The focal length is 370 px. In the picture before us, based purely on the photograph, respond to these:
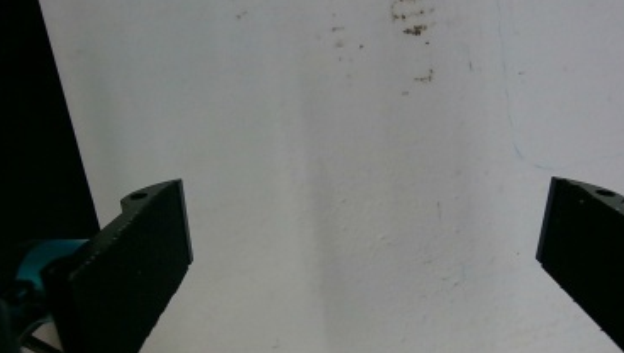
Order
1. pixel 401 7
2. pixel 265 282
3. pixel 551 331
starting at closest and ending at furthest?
pixel 401 7, pixel 265 282, pixel 551 331

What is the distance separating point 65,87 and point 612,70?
38.8cm

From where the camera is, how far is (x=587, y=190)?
3.18 inches

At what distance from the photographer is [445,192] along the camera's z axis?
0.886 feet

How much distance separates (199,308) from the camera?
10.63 inches

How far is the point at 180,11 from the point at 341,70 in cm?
11.3

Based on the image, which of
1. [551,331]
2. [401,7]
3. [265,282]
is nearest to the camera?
[401,7]

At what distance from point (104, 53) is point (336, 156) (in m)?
0.168

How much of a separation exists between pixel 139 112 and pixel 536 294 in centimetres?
32.5

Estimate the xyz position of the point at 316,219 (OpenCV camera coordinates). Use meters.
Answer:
(0.003, 0.031, 0.266)

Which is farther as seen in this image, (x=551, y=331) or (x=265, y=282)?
(x=551, y=331)

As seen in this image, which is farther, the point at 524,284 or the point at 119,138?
the point at 524,284

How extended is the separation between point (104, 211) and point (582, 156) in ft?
1.155

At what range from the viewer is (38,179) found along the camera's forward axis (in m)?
0.272

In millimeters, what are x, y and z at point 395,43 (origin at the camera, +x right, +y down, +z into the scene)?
(59, -93, 252)

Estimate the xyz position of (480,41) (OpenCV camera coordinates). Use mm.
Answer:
(120, -96, 256)

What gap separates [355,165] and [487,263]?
0.130 meters

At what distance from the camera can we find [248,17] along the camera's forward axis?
0.244 m

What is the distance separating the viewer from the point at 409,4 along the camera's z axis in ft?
0.816

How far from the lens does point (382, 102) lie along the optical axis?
0.844 ft

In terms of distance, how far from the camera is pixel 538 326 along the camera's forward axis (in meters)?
0.291

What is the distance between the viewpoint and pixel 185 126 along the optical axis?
0.823 feet

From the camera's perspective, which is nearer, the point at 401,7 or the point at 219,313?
the point at 401,7
